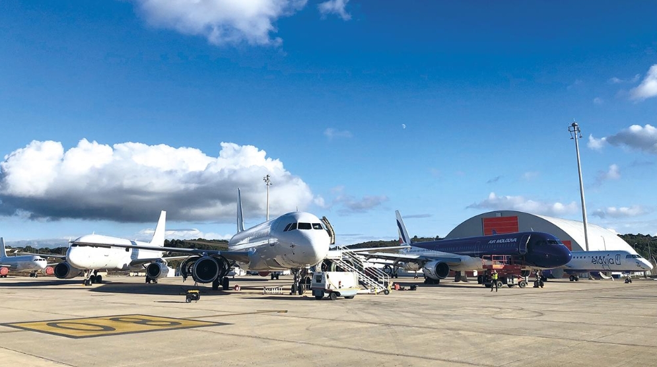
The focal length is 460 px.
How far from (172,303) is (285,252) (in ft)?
21.0

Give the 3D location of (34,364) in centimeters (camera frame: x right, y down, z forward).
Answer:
(-499, 307, 781)

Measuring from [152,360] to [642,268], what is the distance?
175ft

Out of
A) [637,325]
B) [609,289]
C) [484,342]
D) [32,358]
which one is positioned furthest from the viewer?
[609,289]

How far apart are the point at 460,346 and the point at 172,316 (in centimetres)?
972

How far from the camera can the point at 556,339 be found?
10514 millimetres

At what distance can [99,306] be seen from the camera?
1906 cm

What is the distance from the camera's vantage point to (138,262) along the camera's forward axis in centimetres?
4223

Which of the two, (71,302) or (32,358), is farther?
(71,302)

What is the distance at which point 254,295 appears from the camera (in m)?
25.9

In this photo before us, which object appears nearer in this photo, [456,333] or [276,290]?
[456,333]

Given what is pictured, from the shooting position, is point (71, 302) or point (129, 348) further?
point (71, 302)

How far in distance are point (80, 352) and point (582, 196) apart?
70.7 m

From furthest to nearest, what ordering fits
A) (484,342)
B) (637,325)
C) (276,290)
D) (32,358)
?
1. (276,290)
2. (637,325)
3. (484,342)
4. (32,358)

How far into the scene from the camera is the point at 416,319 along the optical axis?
14.5m

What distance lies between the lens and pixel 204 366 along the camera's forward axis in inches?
305

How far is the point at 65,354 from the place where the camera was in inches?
346

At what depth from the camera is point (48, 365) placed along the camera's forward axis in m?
7.75

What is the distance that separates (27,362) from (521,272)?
3933cm

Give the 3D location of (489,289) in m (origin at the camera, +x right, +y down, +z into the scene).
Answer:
(11.96, 7.88, 34.18)

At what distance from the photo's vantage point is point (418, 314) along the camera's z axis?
16.1 m

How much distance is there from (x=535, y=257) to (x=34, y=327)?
114 ft

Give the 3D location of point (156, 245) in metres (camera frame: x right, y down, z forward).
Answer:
(-18.79, 6.75, 50.23)
